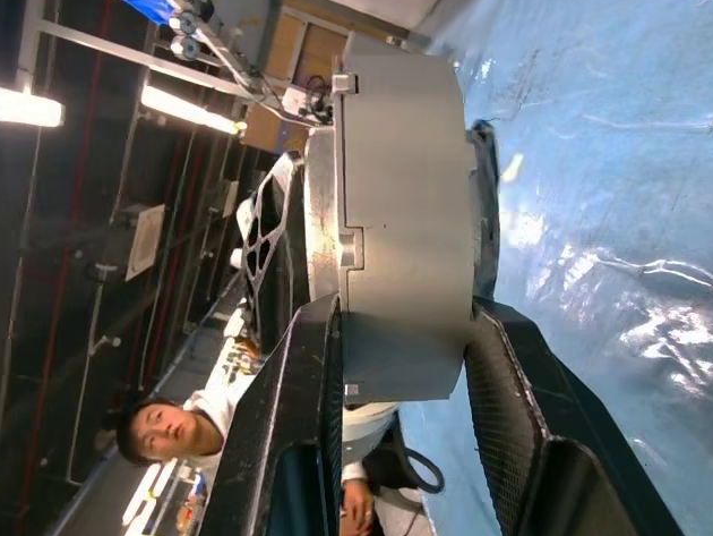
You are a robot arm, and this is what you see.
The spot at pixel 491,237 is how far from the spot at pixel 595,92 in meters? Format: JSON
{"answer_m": 0.263}
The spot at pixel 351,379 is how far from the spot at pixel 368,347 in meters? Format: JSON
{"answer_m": 0.010}
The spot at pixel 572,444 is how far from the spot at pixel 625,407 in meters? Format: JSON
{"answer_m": 0.173}
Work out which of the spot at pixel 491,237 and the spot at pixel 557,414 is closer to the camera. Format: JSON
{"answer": "spot at pixel 557,414"}
